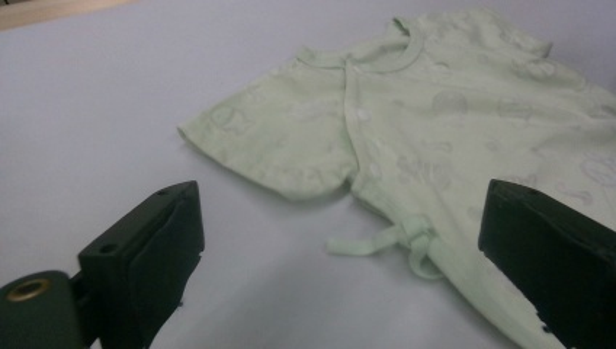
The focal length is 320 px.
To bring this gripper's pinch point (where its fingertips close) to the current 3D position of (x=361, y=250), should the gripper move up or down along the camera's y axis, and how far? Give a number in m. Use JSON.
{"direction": "down", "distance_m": 0.028}

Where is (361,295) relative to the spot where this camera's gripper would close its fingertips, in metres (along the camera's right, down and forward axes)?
(0.013, 0.044, 0.020)

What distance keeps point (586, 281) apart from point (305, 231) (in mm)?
106

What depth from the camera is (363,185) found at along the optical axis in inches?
6.28

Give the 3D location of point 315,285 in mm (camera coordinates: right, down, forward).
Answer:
(3, 48, 135)

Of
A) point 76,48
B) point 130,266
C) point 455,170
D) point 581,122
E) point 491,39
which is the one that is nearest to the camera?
point 130,266

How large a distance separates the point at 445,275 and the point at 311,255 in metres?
0.059

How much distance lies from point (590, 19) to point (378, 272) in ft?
1.204

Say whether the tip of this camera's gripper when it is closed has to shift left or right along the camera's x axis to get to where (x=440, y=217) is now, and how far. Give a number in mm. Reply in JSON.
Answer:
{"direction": "right", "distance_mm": 54}

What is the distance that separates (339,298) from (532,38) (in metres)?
0.294

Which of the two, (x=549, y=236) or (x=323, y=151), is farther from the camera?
(x=323, y=151)

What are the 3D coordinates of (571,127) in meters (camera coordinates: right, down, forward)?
(0.173, -0.031, 0.206)

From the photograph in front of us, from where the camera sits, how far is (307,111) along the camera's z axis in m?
0.202

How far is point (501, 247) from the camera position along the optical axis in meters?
0.082

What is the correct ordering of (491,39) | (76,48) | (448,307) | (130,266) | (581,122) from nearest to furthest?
(130,266) < (448,307) < (581,122) < (76,48) < (491,39)

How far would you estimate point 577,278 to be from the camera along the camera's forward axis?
2.47 inches

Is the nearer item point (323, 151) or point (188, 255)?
point (188, 255)

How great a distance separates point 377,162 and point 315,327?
91mm

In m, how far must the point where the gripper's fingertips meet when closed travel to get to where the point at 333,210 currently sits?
0.047

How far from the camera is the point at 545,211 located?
0.072 metres

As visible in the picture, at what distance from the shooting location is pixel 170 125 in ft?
0.617

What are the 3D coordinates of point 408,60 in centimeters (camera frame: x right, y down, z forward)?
(7.7, -8.8, 24.2)

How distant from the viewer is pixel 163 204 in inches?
3.11

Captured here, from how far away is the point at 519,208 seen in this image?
0.076m

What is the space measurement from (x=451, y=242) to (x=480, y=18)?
0.260 m

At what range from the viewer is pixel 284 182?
0.167m

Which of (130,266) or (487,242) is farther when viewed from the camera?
(487,242)
